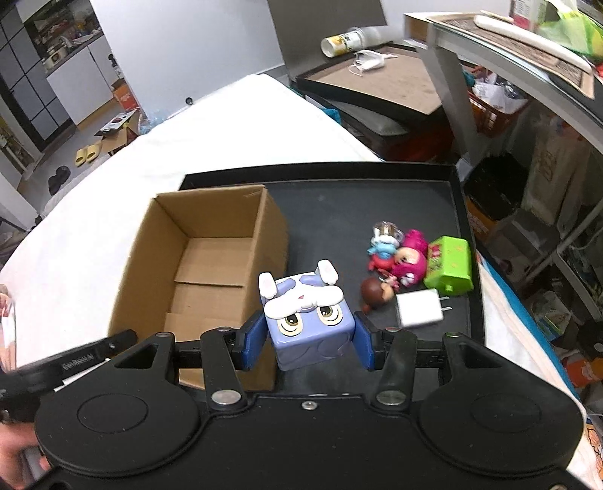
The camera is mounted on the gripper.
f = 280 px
- the spot at pixel (174,78) camera depth (inches): 46.3
- farther one between the spot at pixel (356,61) and the spot at pixel (83,257): spot at pixel (356,61)
- farther from camera (the spot at pixel (413,56) vs the spot at pixel (179,229)): spot at pixel (413,56)
- depth at the spot at pixel (172,468) (inches): 1.3
- the spot at pixel (379,119) distance to camera (inches): 18.7
